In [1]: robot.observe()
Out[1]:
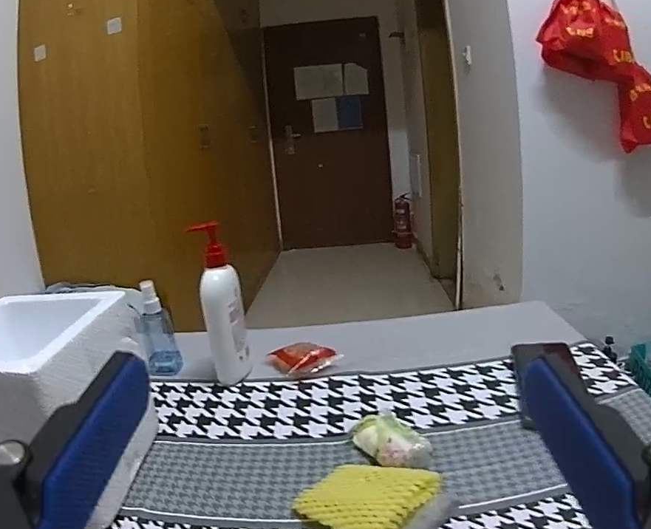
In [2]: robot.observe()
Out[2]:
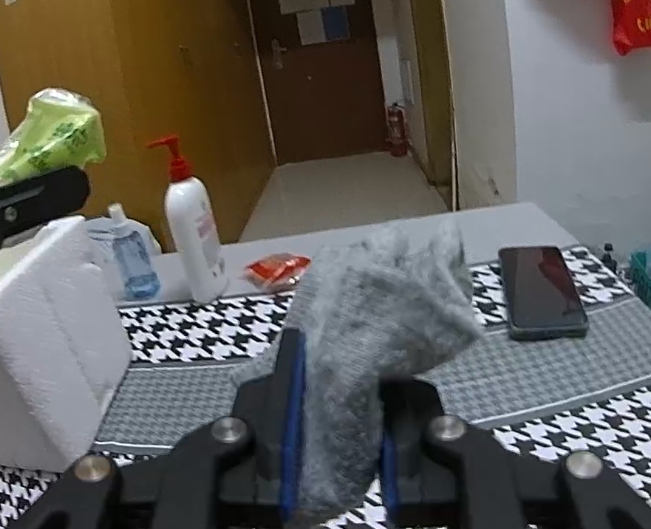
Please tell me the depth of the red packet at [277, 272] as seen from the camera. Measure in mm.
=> Maybe 532 millimeters.
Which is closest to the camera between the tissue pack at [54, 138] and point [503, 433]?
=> Looks like the tissue pack at [54, 138].
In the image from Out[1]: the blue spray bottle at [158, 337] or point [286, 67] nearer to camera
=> Closer: the blue spray bottle at [158, 337]
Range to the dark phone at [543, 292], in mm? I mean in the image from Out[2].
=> Somewhere near 419 millimeters.
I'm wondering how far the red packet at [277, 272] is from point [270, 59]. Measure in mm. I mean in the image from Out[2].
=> Approximately 3610 millimeters.
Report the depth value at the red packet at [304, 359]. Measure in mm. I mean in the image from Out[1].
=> About 551 millimeters from the camera.
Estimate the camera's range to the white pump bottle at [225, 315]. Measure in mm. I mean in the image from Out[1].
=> Close to 524 millimeters.
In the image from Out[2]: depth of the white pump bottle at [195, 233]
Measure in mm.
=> Somewhere near 499 millimeters.
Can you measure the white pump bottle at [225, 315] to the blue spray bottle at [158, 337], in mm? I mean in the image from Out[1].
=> 122 millimeters
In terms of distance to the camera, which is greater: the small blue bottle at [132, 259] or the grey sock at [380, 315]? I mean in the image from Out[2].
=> The small blue bottle is farther.
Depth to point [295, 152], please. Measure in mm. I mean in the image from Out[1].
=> Approximately 3960 millimeters.
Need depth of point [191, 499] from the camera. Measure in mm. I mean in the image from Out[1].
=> Roughly 352 millimeters.
